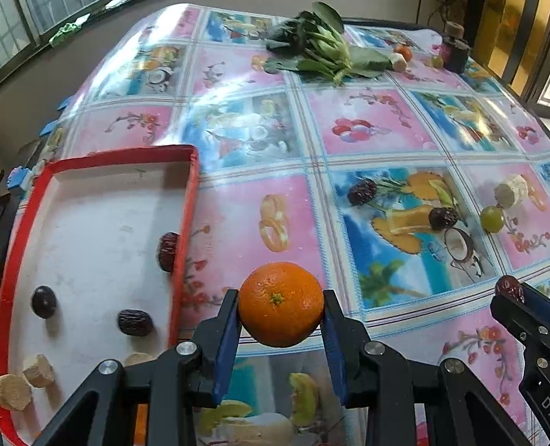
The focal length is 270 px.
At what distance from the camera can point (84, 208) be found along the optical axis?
231mm

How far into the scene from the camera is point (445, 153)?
0.801 feet

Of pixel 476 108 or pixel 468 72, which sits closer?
pixel 476 108

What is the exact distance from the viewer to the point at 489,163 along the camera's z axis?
233mm

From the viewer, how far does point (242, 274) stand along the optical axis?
194mm

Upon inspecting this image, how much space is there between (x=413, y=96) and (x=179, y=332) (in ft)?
1.25

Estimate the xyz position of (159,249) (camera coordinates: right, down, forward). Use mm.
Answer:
(-87, 19, 190)

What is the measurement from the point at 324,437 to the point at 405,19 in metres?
1.60

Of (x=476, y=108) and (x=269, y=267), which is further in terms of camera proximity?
(x=476, y=108)

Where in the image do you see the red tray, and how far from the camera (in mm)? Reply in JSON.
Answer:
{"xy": [184, 211], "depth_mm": 191}

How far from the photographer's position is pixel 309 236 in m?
0.21

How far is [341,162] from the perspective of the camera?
24.4 cm

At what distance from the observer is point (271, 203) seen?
22.5 cm

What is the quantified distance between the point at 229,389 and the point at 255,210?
0.14m

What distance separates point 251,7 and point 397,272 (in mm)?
1254

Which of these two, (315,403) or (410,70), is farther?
(410,70)

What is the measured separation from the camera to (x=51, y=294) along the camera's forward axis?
17.1cm

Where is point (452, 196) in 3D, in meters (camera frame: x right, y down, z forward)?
(0.167, -0.026, 0.216)
